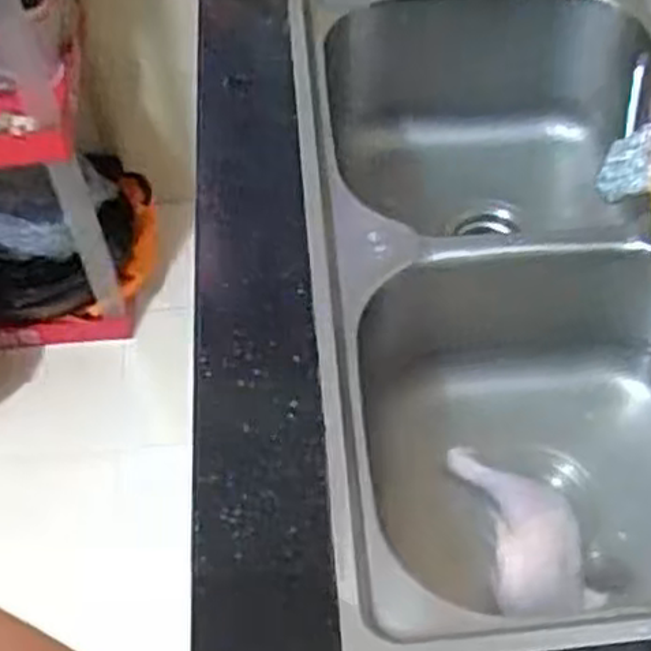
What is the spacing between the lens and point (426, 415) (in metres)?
0.831

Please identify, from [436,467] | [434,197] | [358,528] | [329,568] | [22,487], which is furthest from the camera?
[22,487]

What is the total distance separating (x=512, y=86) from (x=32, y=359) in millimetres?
1038

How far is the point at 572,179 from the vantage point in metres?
1.114

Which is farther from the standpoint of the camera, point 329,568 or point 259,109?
point 259,109

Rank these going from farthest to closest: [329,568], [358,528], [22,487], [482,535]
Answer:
1. [22,487]
2. [482,535]
3. [358,528]
4. [329,568]

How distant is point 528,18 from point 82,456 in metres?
1.055

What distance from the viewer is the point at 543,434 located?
824mm

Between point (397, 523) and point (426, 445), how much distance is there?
76mm

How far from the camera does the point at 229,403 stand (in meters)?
0.673

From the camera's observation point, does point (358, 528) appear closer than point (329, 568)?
No

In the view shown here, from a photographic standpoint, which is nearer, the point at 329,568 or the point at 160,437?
the point at 329,568

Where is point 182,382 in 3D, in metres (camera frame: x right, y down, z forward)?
(-0.267, 0.110, 1.761)

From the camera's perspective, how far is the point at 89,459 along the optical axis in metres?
1.661

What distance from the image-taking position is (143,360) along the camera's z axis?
1809 millimetres

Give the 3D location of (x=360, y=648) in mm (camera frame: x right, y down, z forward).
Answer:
(21, 193, 534)

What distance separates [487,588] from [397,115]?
0.704m

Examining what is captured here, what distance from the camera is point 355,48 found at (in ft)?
3.715

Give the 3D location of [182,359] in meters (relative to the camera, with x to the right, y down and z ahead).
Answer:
(-0.271, 0.068, 1.794)

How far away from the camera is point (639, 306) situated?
79.5 cm

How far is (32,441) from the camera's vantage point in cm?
167.6

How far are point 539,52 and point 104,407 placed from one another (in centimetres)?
102.9

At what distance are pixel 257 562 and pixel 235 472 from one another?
0.069 m
